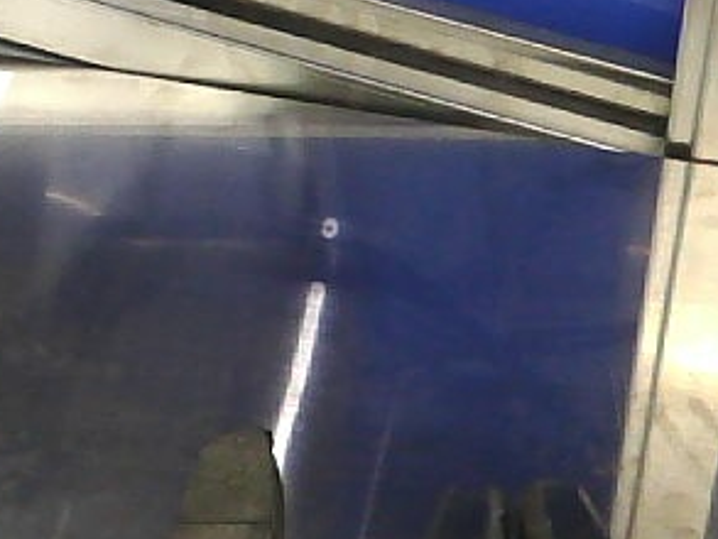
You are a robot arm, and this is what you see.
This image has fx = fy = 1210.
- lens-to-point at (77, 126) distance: 0.683 m
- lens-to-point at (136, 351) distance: 0.522 m
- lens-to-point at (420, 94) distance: 0.707 m
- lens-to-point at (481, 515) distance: 0.109 m
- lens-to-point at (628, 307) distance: 0.547 m
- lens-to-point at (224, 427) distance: 0.484 m
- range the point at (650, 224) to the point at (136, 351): 0.259 m
